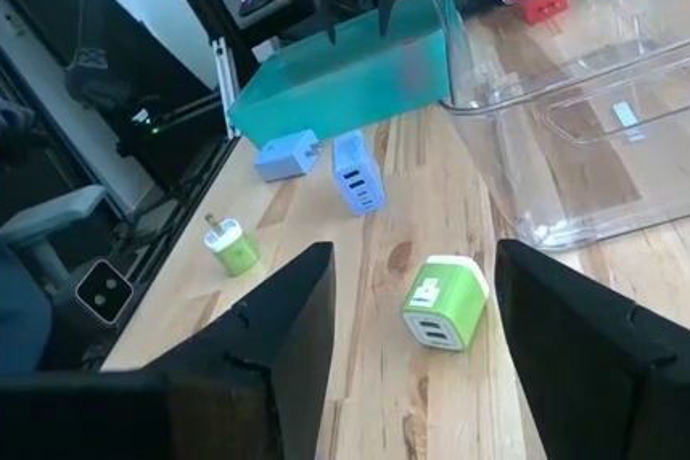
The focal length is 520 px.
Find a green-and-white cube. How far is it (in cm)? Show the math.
Location: (444, 303)
Endpoints: (428, 347), (464, 255)
Size in the image = sqrt((464 - 428)**2 + (347 - 255)**2) = 99 px
Real size ~ 5.2 cm
Depth = focal length * real size / size in the image = 520 * 5.2 / 99 = 27.3 cm
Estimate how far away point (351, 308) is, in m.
0.336
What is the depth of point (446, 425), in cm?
24.1
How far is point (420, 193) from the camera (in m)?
0.409
